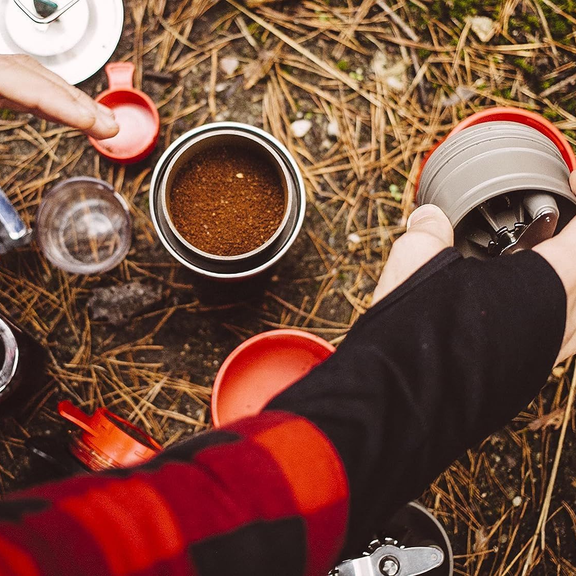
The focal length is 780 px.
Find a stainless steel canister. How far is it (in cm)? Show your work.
Pixel: (241, 142)
Edge pixels: (208, 124), (248, 277)
Size in the image = sqrt((248 - 208)**2 + (277 - 124)**2) = 158 px
Actual size ~ 10.2 cm
Distance from the camera = focal length * actual size / size in the image = 780 * 10.2 / 158 = 50.4 cm
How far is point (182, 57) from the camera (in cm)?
56.1
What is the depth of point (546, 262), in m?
0.39
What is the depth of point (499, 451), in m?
0.56
